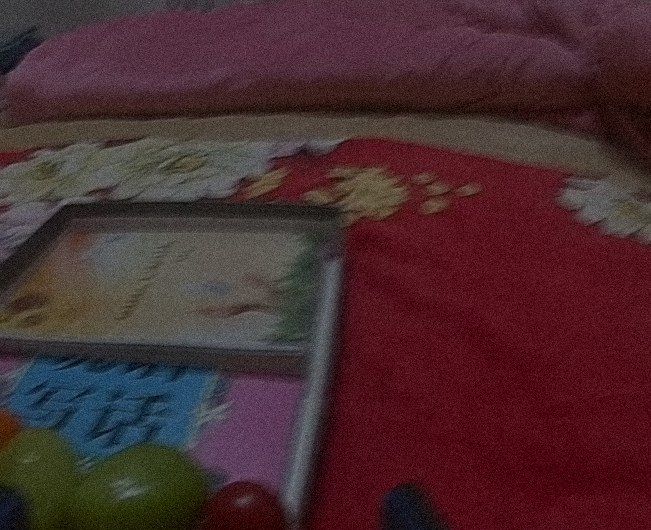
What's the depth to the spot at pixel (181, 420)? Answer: 0.251 m.
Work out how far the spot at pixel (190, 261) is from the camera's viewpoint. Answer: 0.367 m.
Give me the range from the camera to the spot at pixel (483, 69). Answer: 0.697 m.
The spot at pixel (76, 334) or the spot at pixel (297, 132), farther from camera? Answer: The spot at pixel (297, 132).
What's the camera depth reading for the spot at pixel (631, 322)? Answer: 0.302 m.
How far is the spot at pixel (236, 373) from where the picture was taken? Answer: 0.281 m.
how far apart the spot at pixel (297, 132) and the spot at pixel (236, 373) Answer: 0.434 m.
